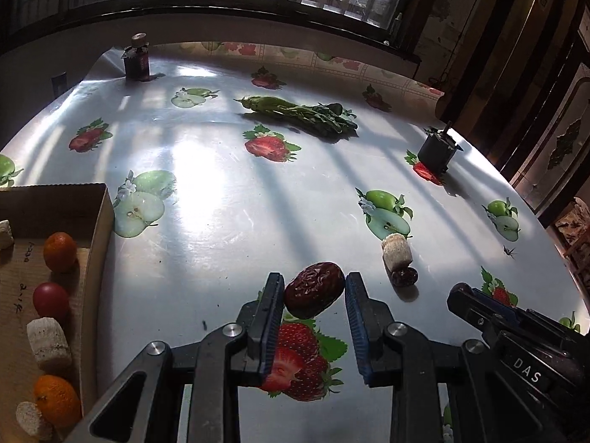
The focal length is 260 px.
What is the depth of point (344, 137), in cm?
40.6
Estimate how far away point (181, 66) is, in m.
0.456
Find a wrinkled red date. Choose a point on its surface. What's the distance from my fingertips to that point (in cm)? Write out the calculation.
Where the fingertips would meet: pixel (314, 279), depth ≈ 13.1 cm
Wrinkled red date: pixel (316, 286), depth ≈ 11.2 cm
Ahead = object depth - fingertip depth = 11.2 - 13.1 = -1.9 cm
Right of the fingertips ≈ 0.1 cm
Down from the fingertips ≈ -0.2 cm
Total distance = √(ahead² + right² + down²) = √((-1.9)² + 0.1² + (-0.2)²) = 1.9 cm
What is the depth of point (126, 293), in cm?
15.0
